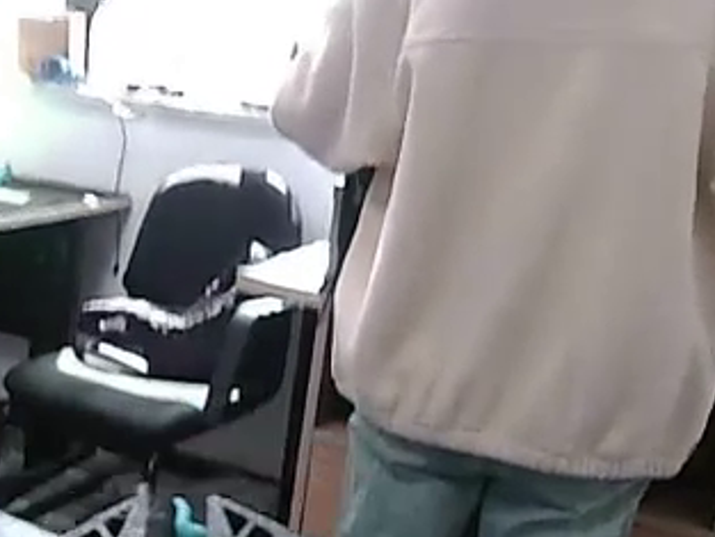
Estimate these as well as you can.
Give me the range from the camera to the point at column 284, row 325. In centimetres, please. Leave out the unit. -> 215.0
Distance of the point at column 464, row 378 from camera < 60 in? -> yes
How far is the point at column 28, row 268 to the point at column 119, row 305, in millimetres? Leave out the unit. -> 349
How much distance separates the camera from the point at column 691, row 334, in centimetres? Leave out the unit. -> 105.8
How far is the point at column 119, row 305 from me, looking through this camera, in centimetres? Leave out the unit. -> 231.4
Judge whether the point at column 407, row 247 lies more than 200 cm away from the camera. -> no
